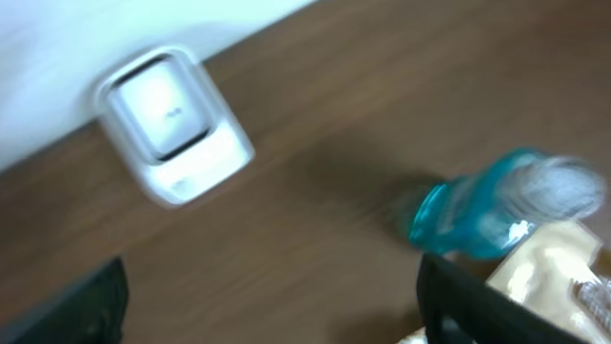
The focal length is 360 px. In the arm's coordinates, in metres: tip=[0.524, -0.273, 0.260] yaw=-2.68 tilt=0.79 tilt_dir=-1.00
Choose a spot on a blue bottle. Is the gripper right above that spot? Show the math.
Blue bottle: at (481, 210)
Spot straight below the gripper: (302, 270)
Offset right in the image: about 0.114 m
Offset up in the image: about 0.035 m
Image right, in the arm's axes = (cos(yaw), sin(yaw)) = (cos(-2.68), sin(-2.68)) = (-0.895, -0.445)
Image up, in the arm's axes = (-sin(yaw), cos(yaw)) = (0.445, -0.895)
Move = offset right * image right + offset up * image up = 0.114 * (-0.895, -0.445) + 0.035 * (0.445, -0.895) = (-0.086, -0.082) m
Target = tip + move = (0.524, -0.273) + (-0.086, -0.082) = (0.438, -0.355) m
Length of the move = sqrt((-0.086)^2 + (-0.082)^2) = 0.119 m
Lined up (within 0.02 m)? 0.119 >= 0.02, so no
